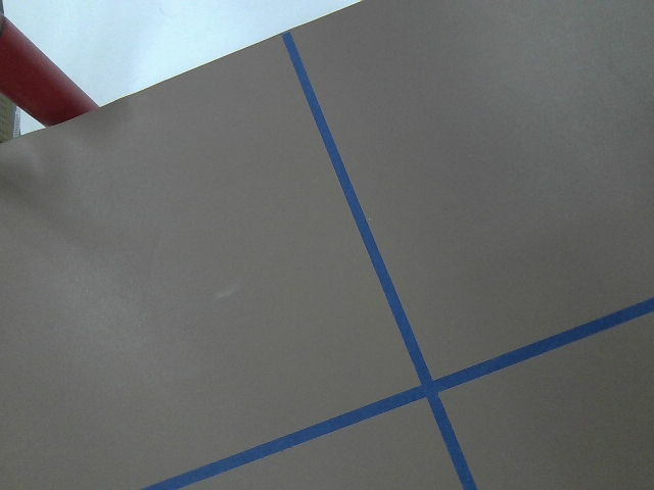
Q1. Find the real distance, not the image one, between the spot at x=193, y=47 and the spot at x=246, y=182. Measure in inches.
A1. Looks like 12.1 inches.

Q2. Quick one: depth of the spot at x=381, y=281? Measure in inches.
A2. It's about 16.9 inches away.

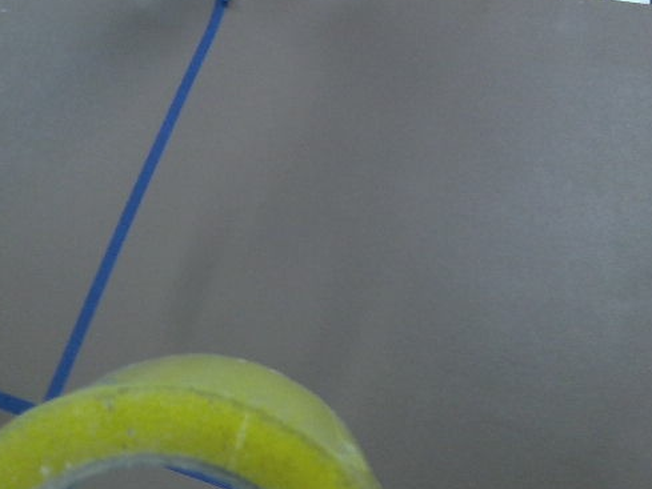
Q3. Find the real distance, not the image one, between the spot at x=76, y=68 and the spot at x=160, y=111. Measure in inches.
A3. Looks like 3.7 inches.

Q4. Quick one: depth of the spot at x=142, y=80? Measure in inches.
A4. It's about 19.5 inches away.

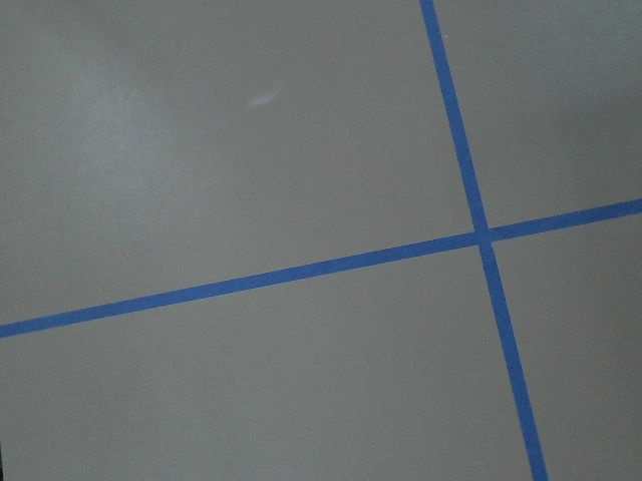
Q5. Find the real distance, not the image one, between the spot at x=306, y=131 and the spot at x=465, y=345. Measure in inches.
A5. Looks like 8.0 inches.

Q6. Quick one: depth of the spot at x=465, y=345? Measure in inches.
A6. It's about 13.3 inches away.

